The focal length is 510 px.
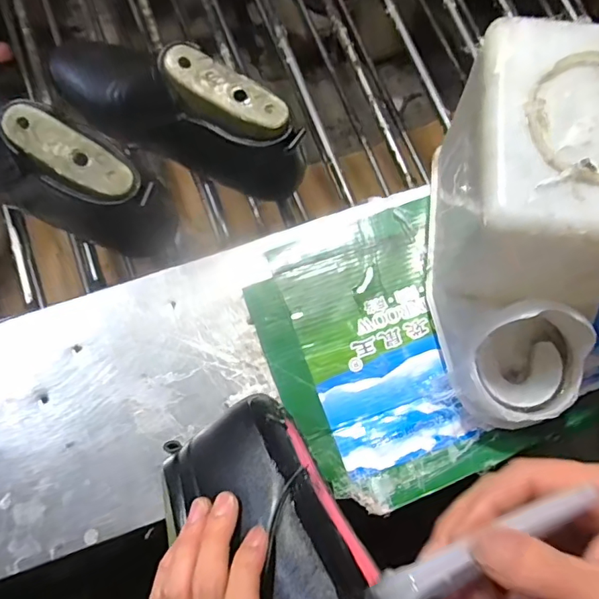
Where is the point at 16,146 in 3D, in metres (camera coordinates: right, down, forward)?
(-0.222, -0.118, 0.445)

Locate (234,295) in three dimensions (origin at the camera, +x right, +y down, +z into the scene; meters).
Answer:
(-0.057, -0.001, 0.464)

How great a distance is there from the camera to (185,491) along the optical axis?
356 mm

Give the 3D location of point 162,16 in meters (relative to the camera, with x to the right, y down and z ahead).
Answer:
(-0.267, -0.556, 1.120)

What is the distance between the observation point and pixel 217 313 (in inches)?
18.19

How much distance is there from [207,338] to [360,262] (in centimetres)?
15.2

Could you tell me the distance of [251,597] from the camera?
0.875 feet

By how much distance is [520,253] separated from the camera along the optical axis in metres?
0.320

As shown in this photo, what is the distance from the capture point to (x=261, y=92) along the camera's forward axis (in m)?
0.455

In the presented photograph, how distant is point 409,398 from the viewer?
422 mm

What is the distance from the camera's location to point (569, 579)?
18.8cm

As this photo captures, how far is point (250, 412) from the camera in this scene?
0.363 meters

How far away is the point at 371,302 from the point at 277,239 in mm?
106

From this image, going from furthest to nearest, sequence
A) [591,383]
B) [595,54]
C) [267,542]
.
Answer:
[591,383], [595,54], [267,542]

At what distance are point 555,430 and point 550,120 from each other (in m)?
0.236

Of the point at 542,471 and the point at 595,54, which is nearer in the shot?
the point at 542,471

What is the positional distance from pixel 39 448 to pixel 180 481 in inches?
5.93

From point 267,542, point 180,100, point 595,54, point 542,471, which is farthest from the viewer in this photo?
point 180,100

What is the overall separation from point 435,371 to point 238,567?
0.756 ft

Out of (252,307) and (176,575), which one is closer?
(176,575)

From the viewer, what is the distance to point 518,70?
31.8cm

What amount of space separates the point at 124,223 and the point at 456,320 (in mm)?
327

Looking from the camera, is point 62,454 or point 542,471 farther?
point 62,454
